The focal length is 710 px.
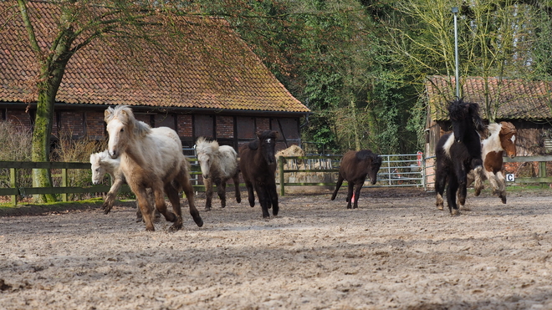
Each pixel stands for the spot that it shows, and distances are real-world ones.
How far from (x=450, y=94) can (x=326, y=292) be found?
32127 millimetres

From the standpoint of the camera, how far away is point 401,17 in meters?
40.7

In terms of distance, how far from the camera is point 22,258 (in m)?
7.75

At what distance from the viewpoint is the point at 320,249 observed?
25.7 ft

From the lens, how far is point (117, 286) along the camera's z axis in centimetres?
579

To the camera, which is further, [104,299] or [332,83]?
[332,83]

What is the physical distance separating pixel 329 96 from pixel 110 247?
35.7 meters

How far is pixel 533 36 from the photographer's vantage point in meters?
34.8

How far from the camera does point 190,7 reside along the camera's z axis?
18141 mm

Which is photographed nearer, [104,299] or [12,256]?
[104,299]

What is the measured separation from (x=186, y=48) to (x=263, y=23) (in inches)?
92.2

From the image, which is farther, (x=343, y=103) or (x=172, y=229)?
(x=343, y=103)

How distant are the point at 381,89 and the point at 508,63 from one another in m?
9.56

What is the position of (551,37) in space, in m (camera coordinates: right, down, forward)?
(13.27, -5.68, 34.22)

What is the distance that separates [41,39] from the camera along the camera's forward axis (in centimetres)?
3069

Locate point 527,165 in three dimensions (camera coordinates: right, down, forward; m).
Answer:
(12.54, 0.50, 35.47)

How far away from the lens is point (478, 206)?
616 inches

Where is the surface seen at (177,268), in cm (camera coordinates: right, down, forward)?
(-92, 106, 665)

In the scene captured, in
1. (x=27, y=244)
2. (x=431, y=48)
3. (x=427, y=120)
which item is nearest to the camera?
(x=27, y=244)

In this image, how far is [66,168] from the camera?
60.4ft

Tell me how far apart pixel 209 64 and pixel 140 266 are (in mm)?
12789

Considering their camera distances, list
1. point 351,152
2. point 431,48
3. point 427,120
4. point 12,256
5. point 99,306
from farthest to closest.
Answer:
point 427,120, point 431,48, point 351,152, point 12,256, point 99,306

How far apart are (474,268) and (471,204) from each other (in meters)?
11.0
